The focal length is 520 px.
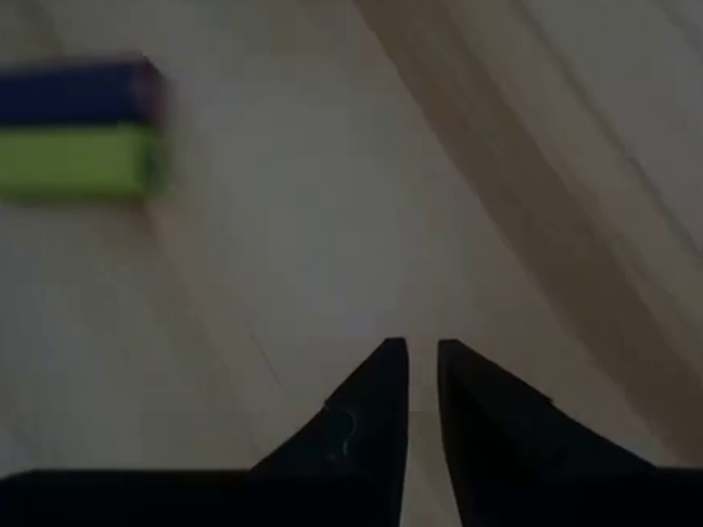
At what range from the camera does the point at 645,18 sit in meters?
0.17

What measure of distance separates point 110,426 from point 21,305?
63 millimetres

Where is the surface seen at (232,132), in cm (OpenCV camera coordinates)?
(-4.6, -5.1, 20.2)

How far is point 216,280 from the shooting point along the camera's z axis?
0.642ft

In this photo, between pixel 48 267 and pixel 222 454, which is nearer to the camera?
pixel 222 454

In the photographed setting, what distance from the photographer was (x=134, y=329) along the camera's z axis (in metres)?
0.20

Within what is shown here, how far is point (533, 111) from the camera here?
17.8 centimetres

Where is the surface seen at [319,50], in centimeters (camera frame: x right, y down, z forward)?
(-1.2, -8.2, 19.8)

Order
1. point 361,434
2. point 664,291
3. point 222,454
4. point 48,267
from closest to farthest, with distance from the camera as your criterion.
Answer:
point 361,434 → point 664,291 → point 222,454 → point 48,267

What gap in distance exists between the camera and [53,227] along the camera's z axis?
0.701 ft

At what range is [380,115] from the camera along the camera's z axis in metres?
0.19

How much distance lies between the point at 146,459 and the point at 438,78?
177 millimetres

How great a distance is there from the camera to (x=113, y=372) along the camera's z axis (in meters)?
0.20

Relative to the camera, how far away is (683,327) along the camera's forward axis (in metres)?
0.16

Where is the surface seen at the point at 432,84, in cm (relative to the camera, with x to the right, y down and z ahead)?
(3.0, -6.5, 18.7)

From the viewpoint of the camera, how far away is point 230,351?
0.19 m

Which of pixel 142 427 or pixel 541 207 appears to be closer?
pixel 541 207

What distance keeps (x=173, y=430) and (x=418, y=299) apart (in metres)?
0.10

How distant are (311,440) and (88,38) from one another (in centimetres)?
22.3

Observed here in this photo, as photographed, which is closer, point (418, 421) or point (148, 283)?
point (418, 421)

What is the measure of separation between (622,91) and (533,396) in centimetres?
14.3

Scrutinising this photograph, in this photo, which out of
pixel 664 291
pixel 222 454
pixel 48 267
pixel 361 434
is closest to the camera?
pixel 361 434

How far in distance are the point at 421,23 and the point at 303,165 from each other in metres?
0.07
